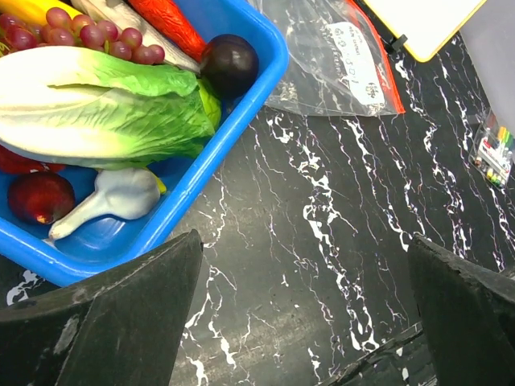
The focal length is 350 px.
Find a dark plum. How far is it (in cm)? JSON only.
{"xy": [229, 64], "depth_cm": 35.0}
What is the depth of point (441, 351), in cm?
10.9
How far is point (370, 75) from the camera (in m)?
0.539
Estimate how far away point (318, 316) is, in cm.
44.4
